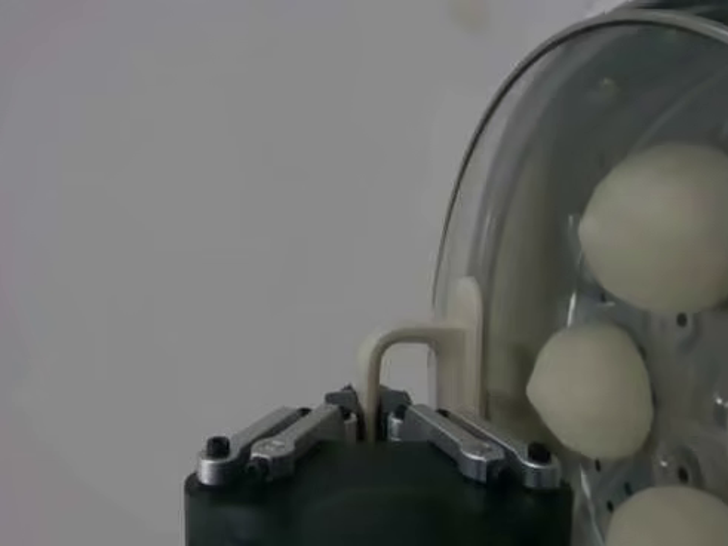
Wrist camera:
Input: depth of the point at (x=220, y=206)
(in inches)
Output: That's 21.1 in.
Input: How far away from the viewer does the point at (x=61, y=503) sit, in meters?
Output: The camera is 0.512 m from the point at (x=61, y=503).
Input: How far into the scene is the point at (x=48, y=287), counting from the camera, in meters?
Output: Approximately 0.516 m.
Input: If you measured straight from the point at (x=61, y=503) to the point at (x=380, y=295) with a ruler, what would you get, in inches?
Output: ~16.3 in
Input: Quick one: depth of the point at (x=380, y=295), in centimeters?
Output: It's 54.7 cm away.
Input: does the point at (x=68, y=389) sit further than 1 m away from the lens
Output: no
